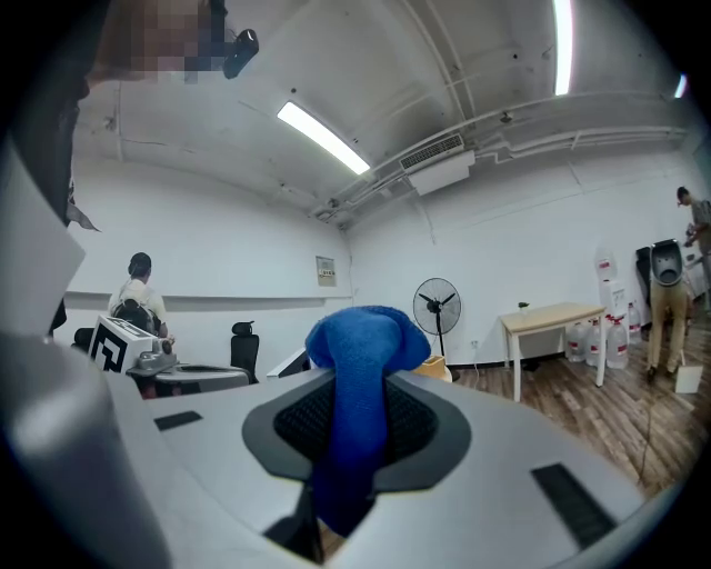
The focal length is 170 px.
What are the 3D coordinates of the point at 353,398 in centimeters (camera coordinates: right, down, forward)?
(-0.3, 6.4, 8.4)

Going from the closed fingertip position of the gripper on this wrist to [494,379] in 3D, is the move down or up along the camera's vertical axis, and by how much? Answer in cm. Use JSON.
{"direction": "down", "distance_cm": 112.3}

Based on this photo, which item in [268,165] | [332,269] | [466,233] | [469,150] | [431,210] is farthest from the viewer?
[332,269]

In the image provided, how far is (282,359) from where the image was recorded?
2.136 metres

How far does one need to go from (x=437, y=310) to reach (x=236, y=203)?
3.149 metres

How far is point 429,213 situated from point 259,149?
271.8 centimetres

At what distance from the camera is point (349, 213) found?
127.45 inches

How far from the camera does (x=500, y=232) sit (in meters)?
1.930

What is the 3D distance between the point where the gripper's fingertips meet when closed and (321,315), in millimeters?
2843

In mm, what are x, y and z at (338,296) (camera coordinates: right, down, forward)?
(-397, 217, 3146)

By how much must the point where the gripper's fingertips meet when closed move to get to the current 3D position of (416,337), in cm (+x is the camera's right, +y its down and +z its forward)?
(4.8, -1.5, 0.7)

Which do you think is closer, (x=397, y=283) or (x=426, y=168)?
(x=426, y=168)

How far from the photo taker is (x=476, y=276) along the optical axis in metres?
2.147

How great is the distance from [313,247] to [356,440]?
3046mm

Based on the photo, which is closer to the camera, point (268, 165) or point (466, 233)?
point (268, 165)

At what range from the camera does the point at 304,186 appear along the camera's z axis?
244.0 cm

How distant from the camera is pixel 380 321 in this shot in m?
0.110

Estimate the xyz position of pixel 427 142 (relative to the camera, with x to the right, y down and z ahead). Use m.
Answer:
(0.896, -1.876, 1.728)

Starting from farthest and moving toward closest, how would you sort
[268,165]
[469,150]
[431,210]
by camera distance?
1. [431,210]
2. [268,165]
3. [469,150]

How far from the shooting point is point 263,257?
2139 millimetres

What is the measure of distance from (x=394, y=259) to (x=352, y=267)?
96.6cm

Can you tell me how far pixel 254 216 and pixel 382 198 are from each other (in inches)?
89.67

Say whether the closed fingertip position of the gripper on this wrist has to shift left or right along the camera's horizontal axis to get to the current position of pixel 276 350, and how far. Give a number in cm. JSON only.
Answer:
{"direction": "left", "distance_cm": 114.9}

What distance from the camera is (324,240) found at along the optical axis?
10.344 ft

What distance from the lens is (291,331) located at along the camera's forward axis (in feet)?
7.732

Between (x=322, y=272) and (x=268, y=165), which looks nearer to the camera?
(x=268, y=165)

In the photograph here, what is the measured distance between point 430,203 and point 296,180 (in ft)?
7.351
